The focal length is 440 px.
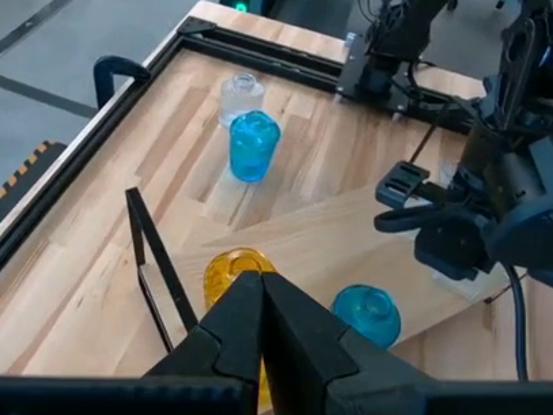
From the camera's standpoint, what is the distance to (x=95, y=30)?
2.287 m

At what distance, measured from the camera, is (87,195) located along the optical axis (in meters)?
0.586

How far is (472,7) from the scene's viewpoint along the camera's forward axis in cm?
321.0

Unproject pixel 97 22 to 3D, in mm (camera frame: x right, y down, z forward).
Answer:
(-994, -1025, 2343)

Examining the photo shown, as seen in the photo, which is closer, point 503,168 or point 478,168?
point 503,168

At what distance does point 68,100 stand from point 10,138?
328mm

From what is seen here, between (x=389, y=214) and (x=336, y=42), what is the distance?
0.617m

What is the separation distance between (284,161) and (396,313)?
1.127 feet

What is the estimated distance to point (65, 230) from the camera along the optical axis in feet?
1.785

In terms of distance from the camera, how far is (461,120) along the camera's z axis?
2.659ft

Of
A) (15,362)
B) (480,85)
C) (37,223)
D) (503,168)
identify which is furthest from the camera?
(480,85)

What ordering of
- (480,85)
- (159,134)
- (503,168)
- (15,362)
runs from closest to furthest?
(503,168) < (15,362) < (159,134) < (480,85)

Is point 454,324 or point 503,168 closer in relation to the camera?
point 503,168

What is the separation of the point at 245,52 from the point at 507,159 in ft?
2.004

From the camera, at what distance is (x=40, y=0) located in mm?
2378

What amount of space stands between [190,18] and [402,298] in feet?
2.200

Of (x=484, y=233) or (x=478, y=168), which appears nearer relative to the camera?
(x=484, y=233)

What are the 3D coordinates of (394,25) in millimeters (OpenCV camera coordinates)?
(175, -274, 689)

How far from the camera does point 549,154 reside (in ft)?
0.997

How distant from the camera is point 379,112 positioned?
0.813 m

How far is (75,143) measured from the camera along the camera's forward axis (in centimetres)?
62.5

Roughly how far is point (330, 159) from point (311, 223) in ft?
0.584

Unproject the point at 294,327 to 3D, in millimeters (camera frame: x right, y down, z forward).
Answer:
(3, 20, 75)
